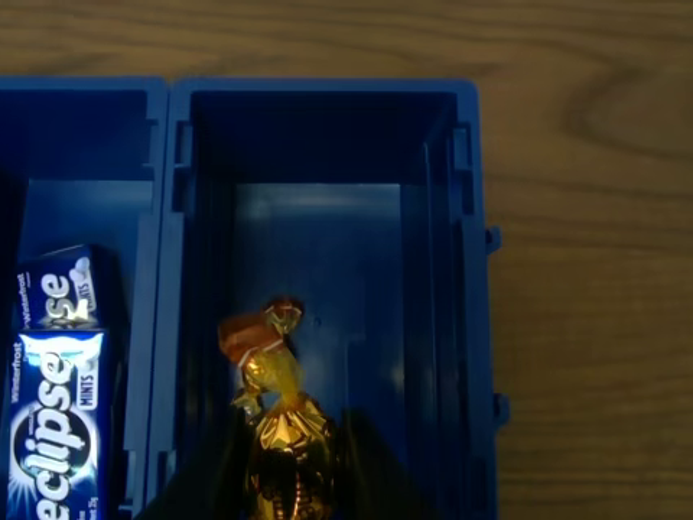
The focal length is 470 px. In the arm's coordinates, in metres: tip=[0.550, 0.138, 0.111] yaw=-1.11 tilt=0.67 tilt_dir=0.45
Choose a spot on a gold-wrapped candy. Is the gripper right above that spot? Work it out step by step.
Gold-wrapped candy: pixel (276, 419)
Where the gripper would land: (304, 409)
Gap right in the image ≈ -0.006 m
Gap up in the image ≈ 0.000 m
Image right, in the arm's axes = (cos(yaw), sin(yaw)) = (cos(-1.11), sin(-1.11)) = (0.445, -0.896)
Image up, in the arm's axes = (-sin(yaw), cos(yaw)) = (0.896, 0.445)
Move = gap right * image right + gap up * image up = -0.006 * (0.445, -0.896) + 0.000 * (0.896, 0.445) = (-0.003, 0.005) m
Target = tip + move = (0.550, 0.138) + (-0.003, 0.005) = (0.547, 0.143) m
Distance to move = sqrt((-0.003)^2 + 0.005^2) = 0.006 m
Lined up (within 0.02 m)? 0.006 < 0.02, so yes
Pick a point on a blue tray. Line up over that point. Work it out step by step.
Blue tray: pixel (169, 217)
Where the gripper would land: (304, 409)
Gap right in the image ≈ -0.044 m
Gap up in the image ≈ 0.052 m
Image right, in the arm's axes = (cos(yaw), sin(yaw)) = (cos(-1.11), sin(-1.11)) = (0.445, -0.896)
Image up, in the arm's axes = (-sin(yaw), cos(yaw)) = (0.896, 0.445)
Move = gap right * image right + gap up * image up = -0.044 * (0.445, -0.896) + 0.052 * (0.896, 0.445) = (0.027, 0.063) m
Target = tip + move = (0.550, 0.138) + (0.027, 0.063) = (0.577, 0.201) m
Distance to move = sqrt(0.027^2 + 0.063^2) = 0.069 m
Lined up before moving (within 0.02 m)? 0.069 >= 0.02, so no
